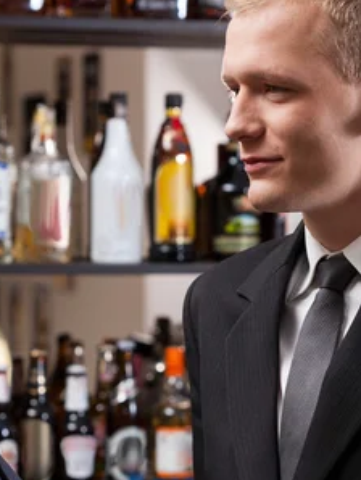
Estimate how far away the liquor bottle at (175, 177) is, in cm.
320.3
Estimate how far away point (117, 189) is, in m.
3.154
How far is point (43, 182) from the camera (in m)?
3.139
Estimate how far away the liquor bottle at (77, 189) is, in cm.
332.6
